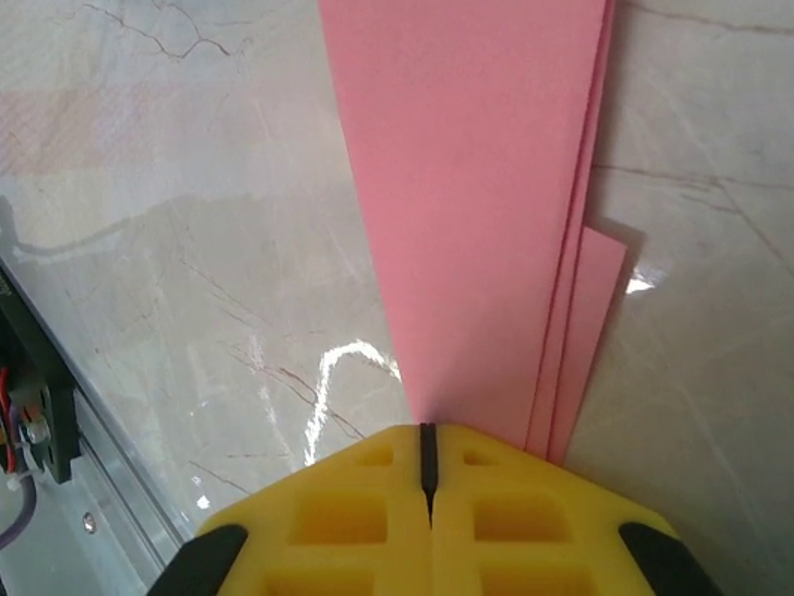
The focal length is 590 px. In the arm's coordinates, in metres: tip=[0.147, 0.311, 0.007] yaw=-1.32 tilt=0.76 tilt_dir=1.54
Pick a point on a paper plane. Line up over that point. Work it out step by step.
Paper plane: pixel (467, 101)
Spot straight below the gripper: (445, 451)
Gap right in the image ≈ 0.007 m
Gap up in the image ≈ 0.055 m
Image right, in the arm's axes = (cos(yaw), sin(yaw)) = (cos(-1.32), sin(-1.32)) = (0.248, -0.969)
Image up, in the arm's axes = (-sin(yaw), cos(yaw)) = (0.969, 0.248)
Move = gap right * image right + gap up * image up = 0.007 * (0.248, -0.969) + 0.055 * (0.969, 0.248) = (0.055, 0.007) m
Goal = tip + move = (0.147, 0.311) + (0.055, 0.007) = (0.202, 0.318) m
Distance to move = sqrt(0.055^2 + 0.007^2) = 0.055 m
Lined up to begin with (within 0.02 m)? 0.055 >= 0.02, so no
